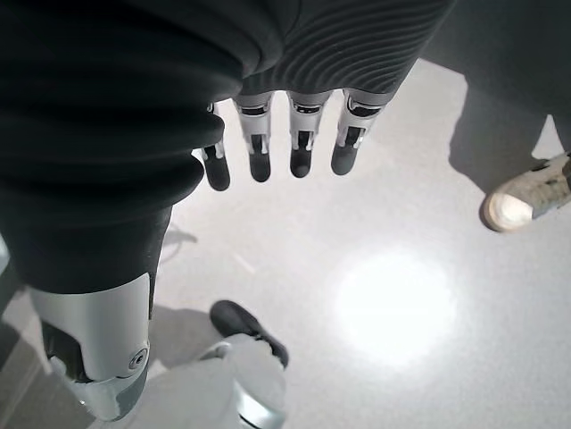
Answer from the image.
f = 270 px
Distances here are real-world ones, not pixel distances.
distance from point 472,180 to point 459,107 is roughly 0.187 metres
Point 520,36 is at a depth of 0.710 metres.
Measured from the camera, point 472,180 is 0.646 metres away.
